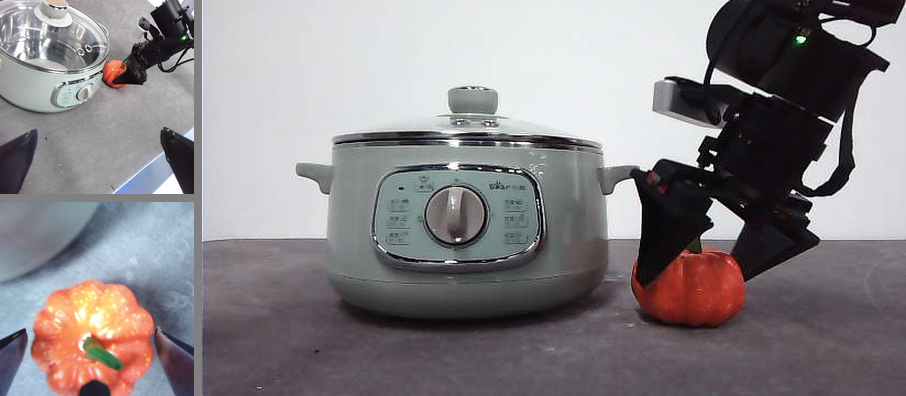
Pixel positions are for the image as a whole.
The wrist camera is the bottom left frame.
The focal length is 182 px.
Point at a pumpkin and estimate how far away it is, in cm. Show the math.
Location: (92, 323)
Opposite edges: (34, 337), (150, 337)
Size in the image = 150 - 34 = 116 px
Actual size ≈ 7.0 cm
Distance = focal length * actual size / size in the image = 182 * 7.0 / 116 = 11.0 cm
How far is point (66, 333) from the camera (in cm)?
10.8
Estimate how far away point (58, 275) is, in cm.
17.6
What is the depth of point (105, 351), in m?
0.09
